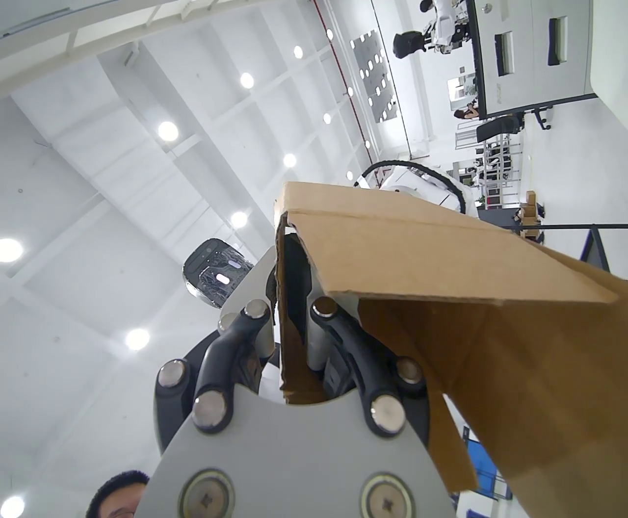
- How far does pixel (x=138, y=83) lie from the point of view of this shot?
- Pixel (x=138, y=83) sits about 317.0 cm away.
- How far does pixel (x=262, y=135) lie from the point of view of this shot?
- Pixel (x=262, y=135) sits about 427.5 cm away.
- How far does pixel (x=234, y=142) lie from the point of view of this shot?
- Pixel (x=234, y=142) sits about 388.7 cm away.
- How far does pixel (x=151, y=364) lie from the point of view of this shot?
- Pixel (x=151, y=364) sits about 310.5 cm away.
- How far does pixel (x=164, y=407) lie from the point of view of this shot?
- Pixel (x=164, y=407) sits about 6.5 cm away.
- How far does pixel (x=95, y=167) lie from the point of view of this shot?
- Pixel (x=95, y=167) sits about 261.3 cm away.
